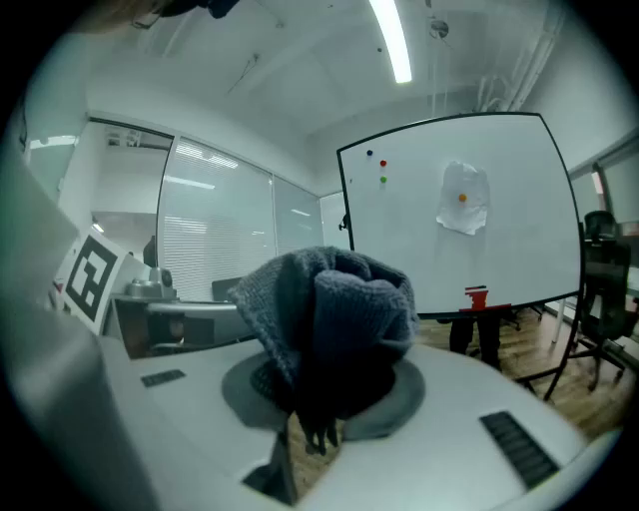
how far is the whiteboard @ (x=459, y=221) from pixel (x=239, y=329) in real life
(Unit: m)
Somewhere around 0.746 metres.

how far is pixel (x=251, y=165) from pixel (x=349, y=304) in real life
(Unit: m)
Somewhere around 2.161 metres.

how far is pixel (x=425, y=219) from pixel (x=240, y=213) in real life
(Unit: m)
Somewhere around 1.716 metres.

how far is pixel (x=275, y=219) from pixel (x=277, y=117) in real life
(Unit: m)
Somewhere around 1.845 metres.

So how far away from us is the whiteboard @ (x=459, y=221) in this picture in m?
0.482 metres or so.

